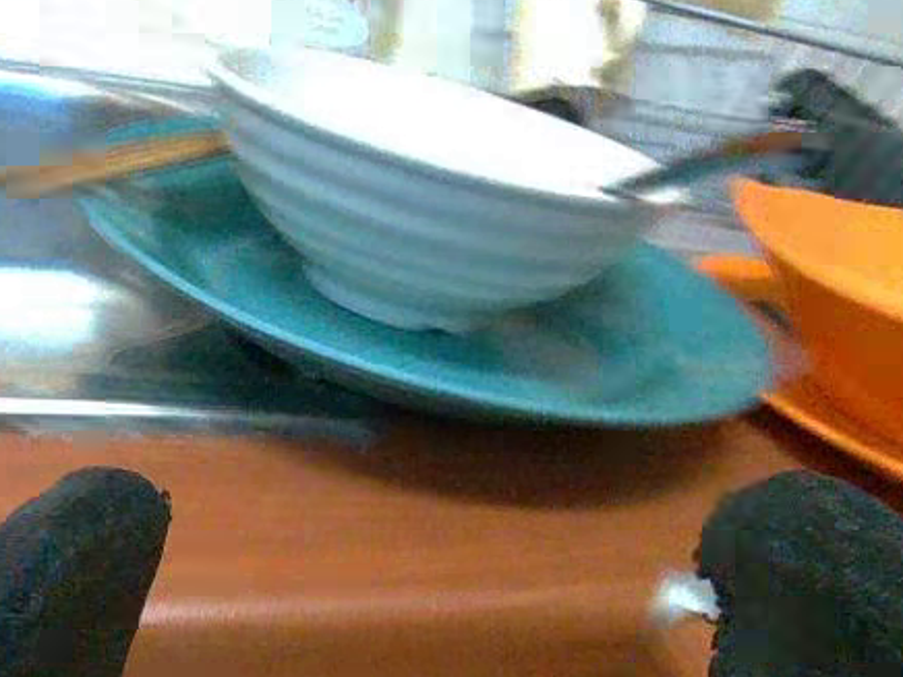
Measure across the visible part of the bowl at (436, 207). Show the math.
True span ≈ 12.1 cm
Edge pixels: (228, 138), (607, 265)
Apparent span = sqrt((607 - 228)^2 + (265 - 138)^2) = 400 px
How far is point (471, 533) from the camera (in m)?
0.213
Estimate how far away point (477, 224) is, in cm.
22.4
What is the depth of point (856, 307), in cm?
25.8
